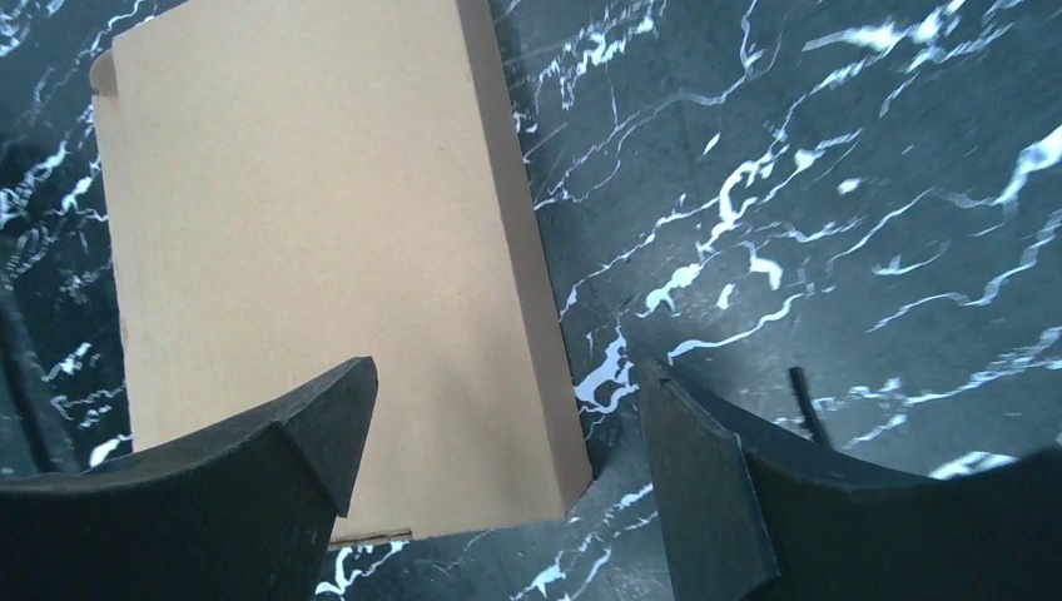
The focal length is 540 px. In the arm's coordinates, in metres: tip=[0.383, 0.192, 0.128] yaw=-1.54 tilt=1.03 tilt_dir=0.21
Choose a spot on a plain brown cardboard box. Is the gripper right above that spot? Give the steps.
Plain brown cardboard box: at (326, 231)
Spot straight below the gripper: (556, 372)
Gap right in the picture ≈ -0.093 m
Gap up in the picture ≈ 0.059 m
Picture right, in the arm's axes = (cos(yaw), sin(yaw)) = (cos(-1.54), sin(-1.54)) = (0.031, -1.000)
Picture up, in the arm's axes = (-sin(yaw), cos(yaw)) = (1.000, 0.031)
Move = gap right · picture right + gap up · picture up = -0.093 · (0.031, -1.000) + 0.059 · (1.000, 0.031) = (0.056, 0.095) m
Goal = tip + move = (0.383, 0.192) + (0.056, 0.095) = (0.439, 0.287) m
Distance to move = √(0.056² + 0.095²) = 0.110 m
Lined up (within 0.02 m)? 0.110 ≥ 0.02, so no
